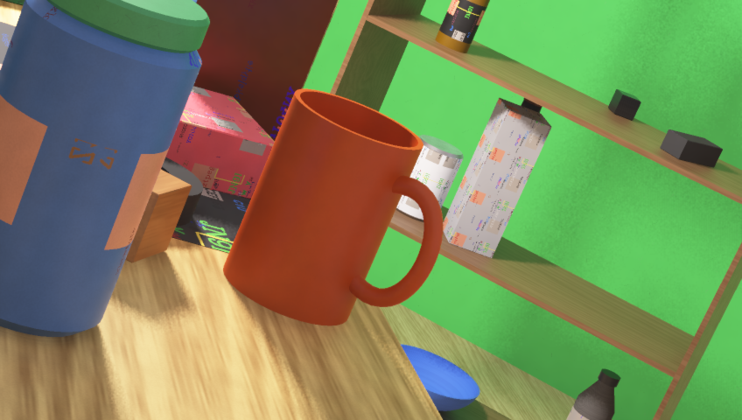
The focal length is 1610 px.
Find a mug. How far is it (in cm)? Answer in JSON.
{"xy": [330, 212], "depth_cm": 81.7}
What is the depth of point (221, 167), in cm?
97.8
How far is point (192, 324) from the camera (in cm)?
77.3
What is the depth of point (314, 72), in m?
3.617
